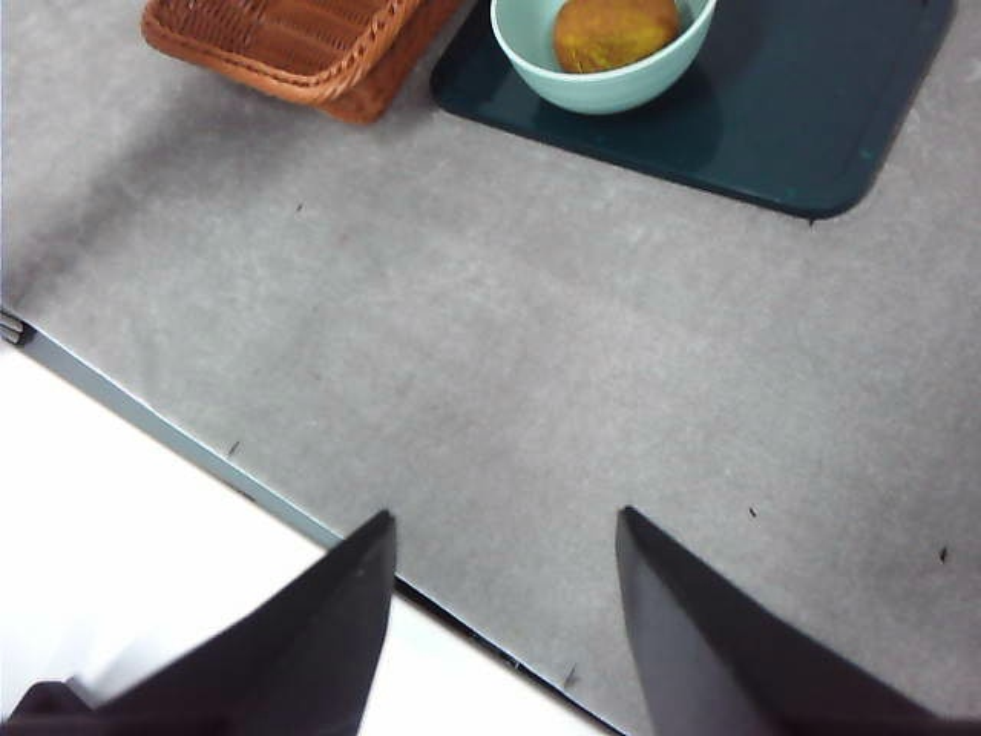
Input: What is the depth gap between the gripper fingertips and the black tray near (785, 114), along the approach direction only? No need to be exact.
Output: 29 cm
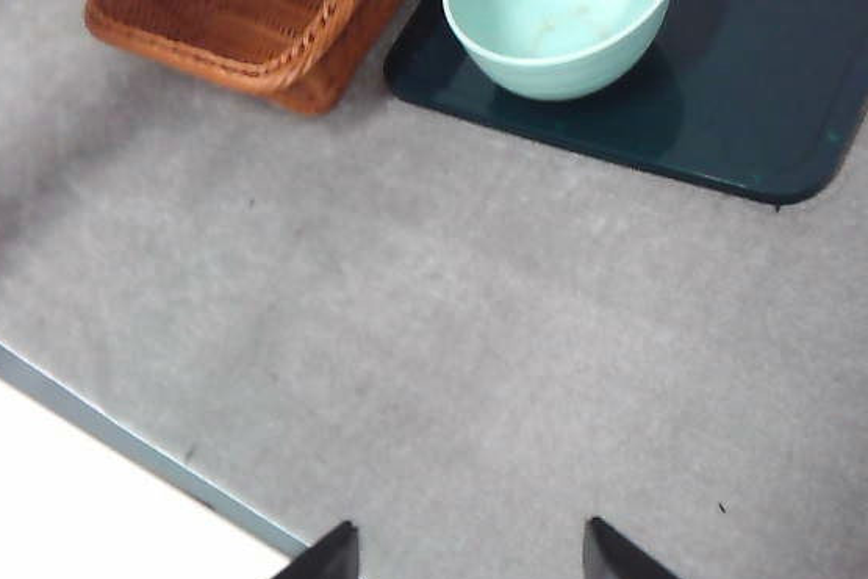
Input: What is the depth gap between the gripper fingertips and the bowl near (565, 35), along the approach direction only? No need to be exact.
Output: 35 cm
